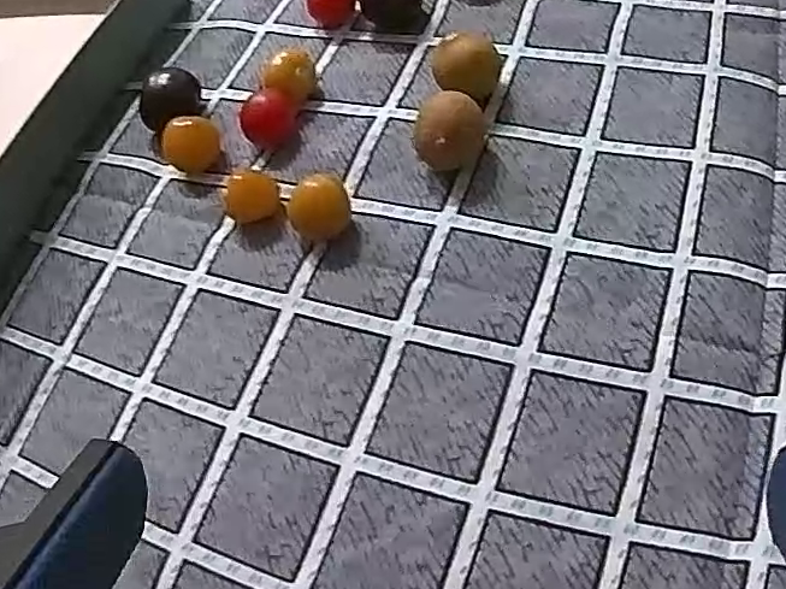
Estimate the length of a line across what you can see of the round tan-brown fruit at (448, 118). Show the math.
Actual size ≈ 2.7 cm
Edge pixels: (448, 90), (448, 171)
Size in pixels = 171 − 90 = 81 px
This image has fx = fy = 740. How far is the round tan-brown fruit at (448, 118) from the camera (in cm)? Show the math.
Distance = focal length × actual size / size in pixels = 740 × 2.7 / 81 = 24.7 cm
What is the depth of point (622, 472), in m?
0.192
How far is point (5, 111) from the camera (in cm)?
32.0
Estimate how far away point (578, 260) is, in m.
0.233
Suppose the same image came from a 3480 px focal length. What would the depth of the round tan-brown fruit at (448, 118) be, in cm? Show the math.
Distance = focal length × actual size / size in pixels = 3480 × 2.7 / 81 = 116.0 cm
